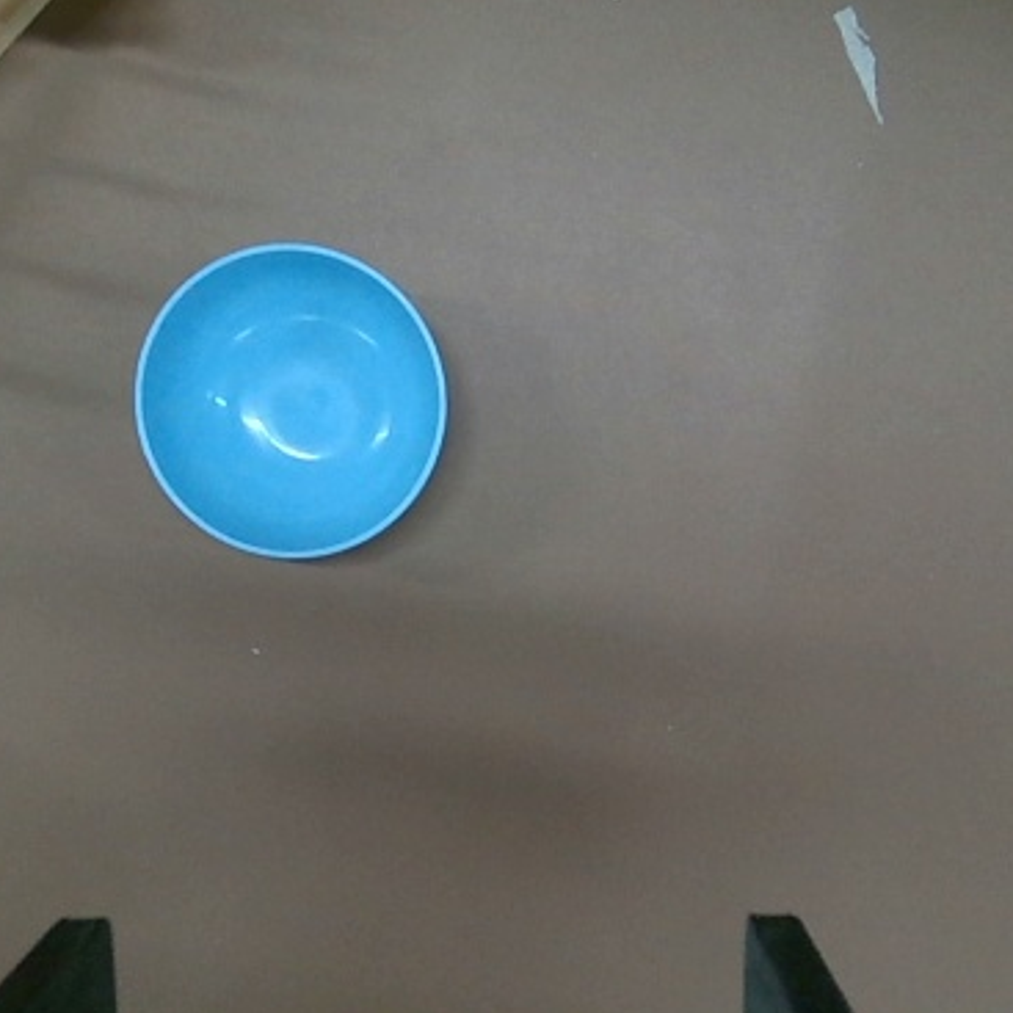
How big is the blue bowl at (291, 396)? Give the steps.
True size ≈ 13.5 cm
Edges: (153, 332), (432, 471)
Size in the image = √((432 - 153)² + (471 - 332)²) = 312 px
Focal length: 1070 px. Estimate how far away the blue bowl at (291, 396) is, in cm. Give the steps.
Depth = focal length · true size / size in the image = 1070 · 13.5 / 312 = 46.3 cm
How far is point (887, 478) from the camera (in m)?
0.513
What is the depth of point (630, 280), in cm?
50.6
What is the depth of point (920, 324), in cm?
50.5
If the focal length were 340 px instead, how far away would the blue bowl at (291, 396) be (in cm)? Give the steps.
Depth = focal length · true size / size in the image = 340 · 13.5 / 312 = 14.7 cm
